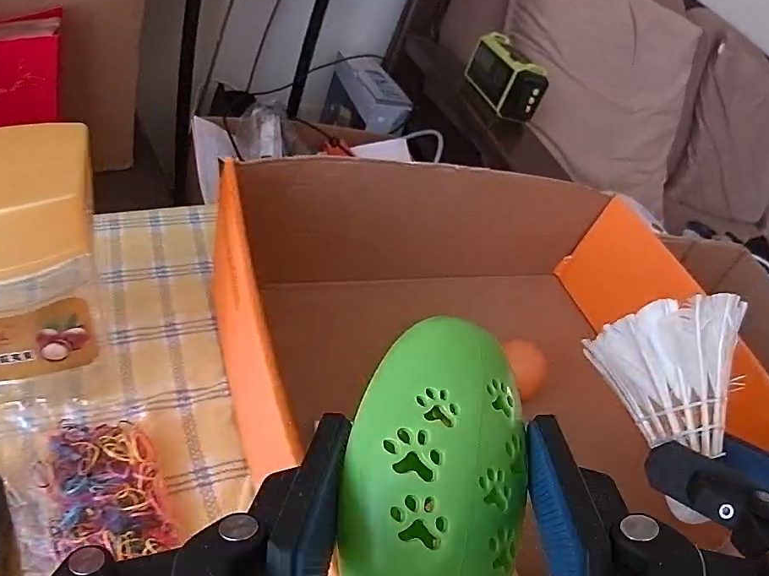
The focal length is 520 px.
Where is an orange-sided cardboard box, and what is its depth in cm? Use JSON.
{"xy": [335, 257], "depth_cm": 33.0}
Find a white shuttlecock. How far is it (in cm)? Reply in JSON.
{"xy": [663, 359], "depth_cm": 17.6}
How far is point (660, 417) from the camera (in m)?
0.178
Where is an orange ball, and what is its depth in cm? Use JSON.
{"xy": [527, 363], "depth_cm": 31.0}
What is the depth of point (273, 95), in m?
0.950
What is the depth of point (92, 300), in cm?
19.0
